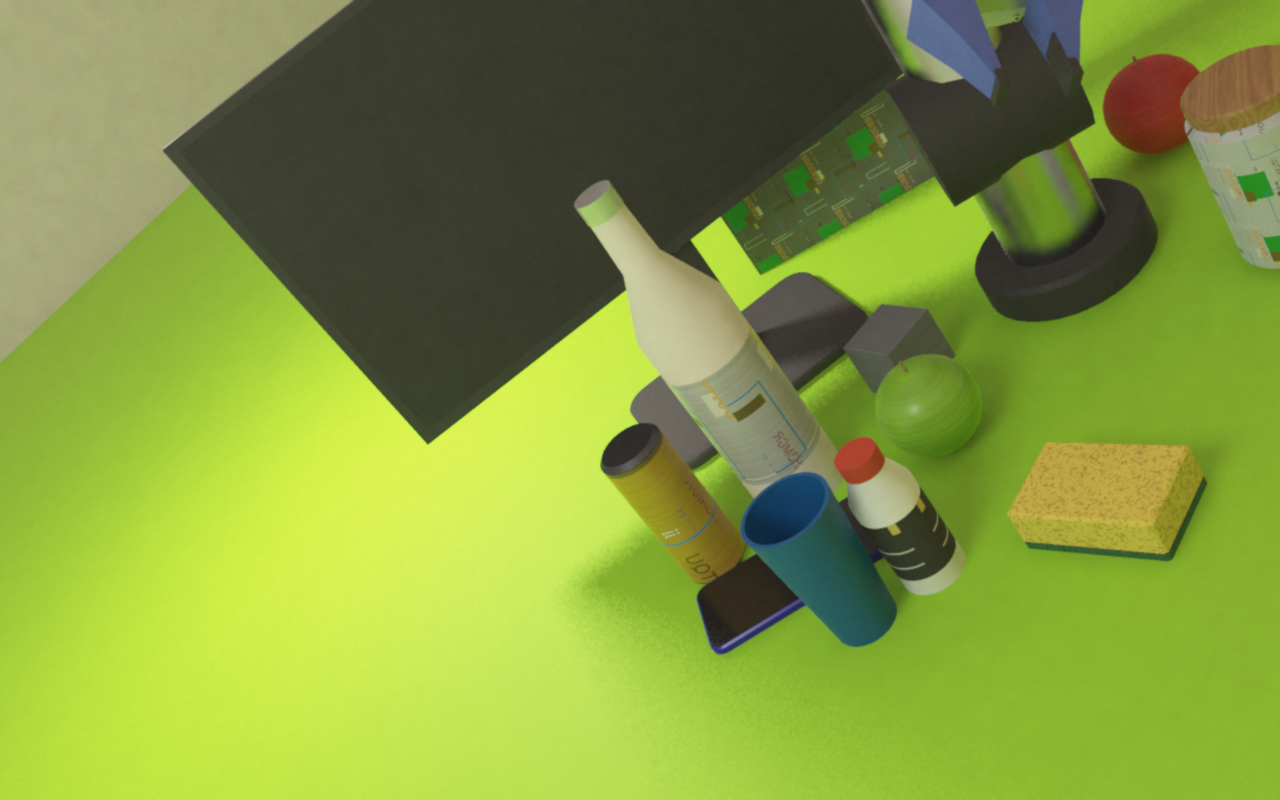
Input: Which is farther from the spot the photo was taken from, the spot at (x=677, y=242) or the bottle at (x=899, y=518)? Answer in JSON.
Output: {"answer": "spot at (x=677, y=242)"}
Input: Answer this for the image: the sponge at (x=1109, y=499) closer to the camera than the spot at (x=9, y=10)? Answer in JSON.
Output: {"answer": true}
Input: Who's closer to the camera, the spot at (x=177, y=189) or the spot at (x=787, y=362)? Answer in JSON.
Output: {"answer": "spot at (x=787, y=362)"}
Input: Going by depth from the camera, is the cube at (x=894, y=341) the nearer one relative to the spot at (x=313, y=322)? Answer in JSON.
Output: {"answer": true}
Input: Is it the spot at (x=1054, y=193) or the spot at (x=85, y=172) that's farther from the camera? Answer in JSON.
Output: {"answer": "spot at (x=85, y=172)"}
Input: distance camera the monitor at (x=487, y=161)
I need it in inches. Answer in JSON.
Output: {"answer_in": 44.1}
